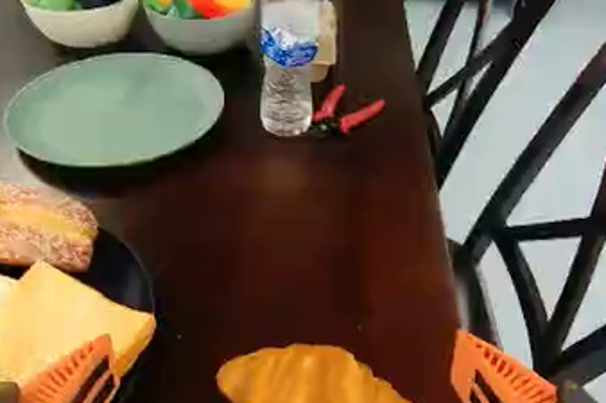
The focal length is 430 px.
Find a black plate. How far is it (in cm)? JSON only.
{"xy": [135, 280], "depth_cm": 35.0}
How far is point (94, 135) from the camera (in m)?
0.494
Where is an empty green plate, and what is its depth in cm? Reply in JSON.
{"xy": [117, 110], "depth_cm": 52.9}
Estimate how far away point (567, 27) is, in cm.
248.8
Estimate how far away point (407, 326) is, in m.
0.343
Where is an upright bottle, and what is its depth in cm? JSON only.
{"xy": [289, 42], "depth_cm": 42.1}
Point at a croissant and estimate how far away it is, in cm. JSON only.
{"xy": [325, 402], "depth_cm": 25.9}
